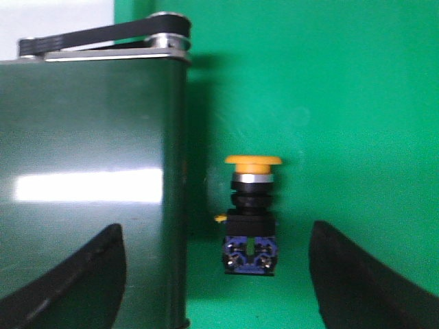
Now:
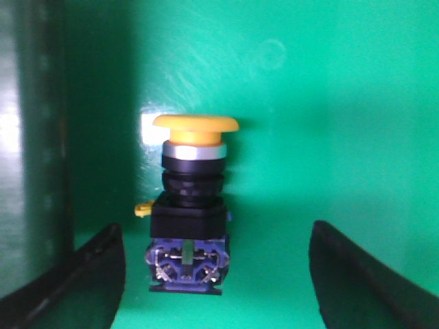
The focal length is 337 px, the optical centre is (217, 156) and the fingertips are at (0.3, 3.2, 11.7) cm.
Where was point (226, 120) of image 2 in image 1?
[272, 157]
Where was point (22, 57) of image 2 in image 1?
[167, 114]
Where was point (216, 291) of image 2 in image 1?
[270, 274]
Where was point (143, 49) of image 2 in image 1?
[216, 116]
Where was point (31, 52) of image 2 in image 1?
[172, 112]
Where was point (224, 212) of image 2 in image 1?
[273, 219]
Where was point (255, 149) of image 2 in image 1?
[292, 179]
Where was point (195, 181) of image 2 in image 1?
[254, 197]
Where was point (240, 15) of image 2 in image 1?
[278, 92]
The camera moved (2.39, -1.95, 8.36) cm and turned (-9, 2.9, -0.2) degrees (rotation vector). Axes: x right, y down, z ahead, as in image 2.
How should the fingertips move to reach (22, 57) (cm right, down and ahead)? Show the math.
Match in image 1: (167, 114)
Lens distortion: small
Corrected for the turn = (167, 114) rotated by (9, -2.9, 0.2) degrees = (148, 58)
Shift in x = 148 - 22 = 126 px
Pixels from centre = 148 - 217 = -69 px
Depth = (focal length * move right - pixels from centre * move ahead) / shift = (337 * 2.39 - (-69) * 8.36) / 126 = (805.43 - (-576.84)) / 126 = 1382.27 / 126 = 11.0 cm
Right of the camera = (x - centre x) * depth / focal length = (22 - 217) * 11.0 / 337 = -6.4 cm
Down from the camera = (y - centre y) * depth / focal length = (57 - 156) * 11.0 / 337 = -3.2 cm
From the fingertips = (right, down, depth) - fingertips = (-6.4, -3.2, 11.0) - (0.3, 3.2, 11.7) = (-6.7, -6.4, -0.7) cm
Between the fingers? no
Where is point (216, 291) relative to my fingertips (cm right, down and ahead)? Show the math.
Match in image 1: (270, 274)
Lens distortion: small
Corrected for the turn = (270, 274) rotated by (9, -2.9, 0.2) degrees = (251, 217)
Shift in y = 217 - 291 = -74 px
Pixels from centre = 217 - 156 = 61 px
Depth = (focal length * move down - pixels from centre * move ahead) / shift = (337 * (-1.95) - 61 * 8.36) / (-74) = (-657.15 - 509.96) / (-74) = -1167.11 / (-74) = 15.8 cm
Right of the camera = (x - centre x) * depth / focal length = (216 - 217) * 15.8 / 337 = 0.0 cm
Down from the camera = (y - centre y) * depth / focal length = (291 - 156) * 15.8 / 337 = 6.3 cm
From the fingertips = (right, down, depth) - fingertips = (0.0, 6.3, 15.8) - (0.3, 3.2, 11.7) = (-0.3, 3.1, 4.1) cm
Between the fingers? no
